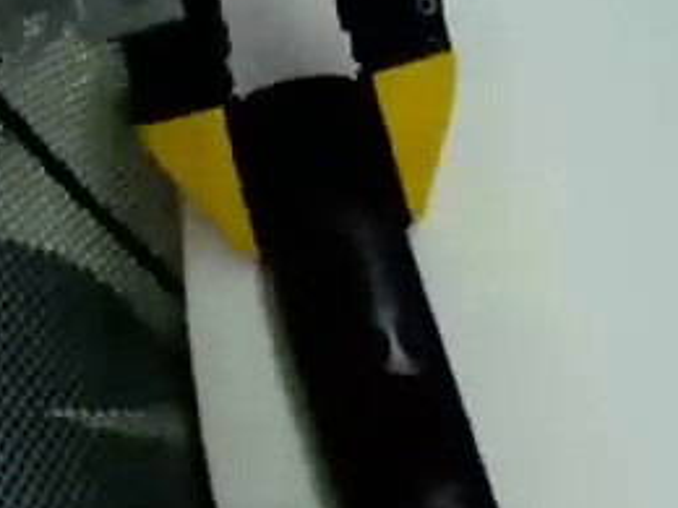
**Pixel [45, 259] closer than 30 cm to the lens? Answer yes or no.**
Yes

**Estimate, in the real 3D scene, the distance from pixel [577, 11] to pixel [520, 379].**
Around 14.1 cm.

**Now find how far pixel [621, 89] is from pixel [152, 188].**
They're about 16.3 cm apart.

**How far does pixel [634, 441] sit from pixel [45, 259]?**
roughly 18.2 cm

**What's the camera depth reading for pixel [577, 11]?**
Close to 18.3 cm.

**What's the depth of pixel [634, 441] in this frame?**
The depth is 13.2 cm.

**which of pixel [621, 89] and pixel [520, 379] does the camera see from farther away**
Pixel [621, 89] sits farther back.

